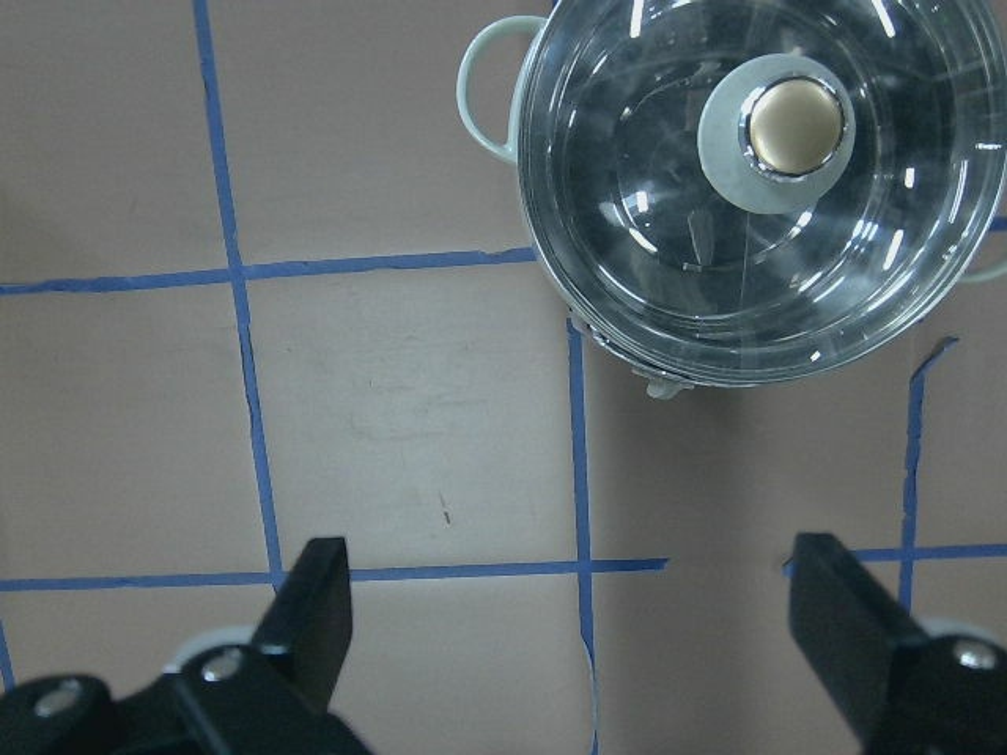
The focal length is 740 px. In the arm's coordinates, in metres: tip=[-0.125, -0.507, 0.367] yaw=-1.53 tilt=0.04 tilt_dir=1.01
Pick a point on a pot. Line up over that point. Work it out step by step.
Pot: at (760, 181)
Where the gripper would land: (560, 332)
Gap right in the image ≈ 0.087 m
Gap up in the image ≈ 0.089 m
Image right, in the arm's axes = (cos(yaw), sin(yaw)) = (cos(-1.53), sin(-1.53)) = (0.041, -0.999)
Image up, in the arm's axes = (-sin(yaw), cos(yaw)) = (0.999, 0.041)
Move = gap right × image right + gap up × image up = 0.087 × (0.041, -0.999) + 0.089 × (0.999, 0.041) = (0.092, -0.083) m
Goal = tip + move = (-0.125, -0.507) + (0.092, -0.083) = (-0.033, -0.590) m
Length of the move = √(0.092² + (-0.083)²) = 0.124 m
Lined up before moving (within 0.02 m)? 0.124 ≥ 0.02, so no
